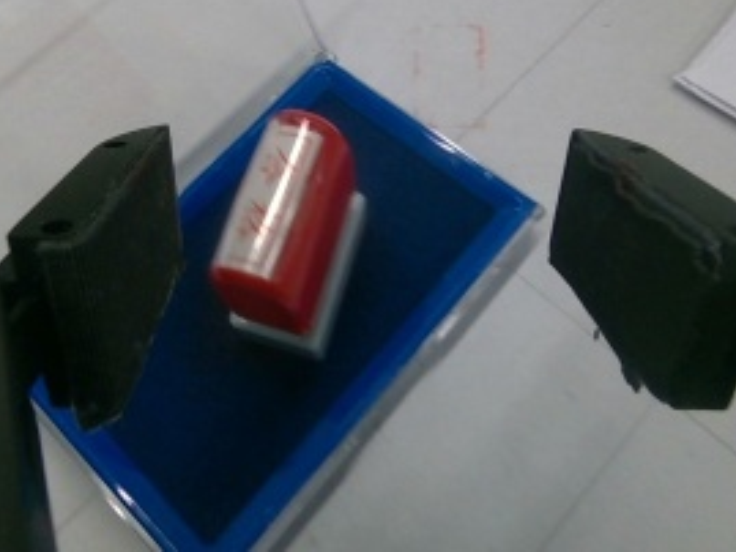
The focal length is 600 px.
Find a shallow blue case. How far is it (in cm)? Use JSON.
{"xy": [217, 449], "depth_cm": 15.3}
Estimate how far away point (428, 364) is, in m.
0.17
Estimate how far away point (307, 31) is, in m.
0.22
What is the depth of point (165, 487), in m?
0.15
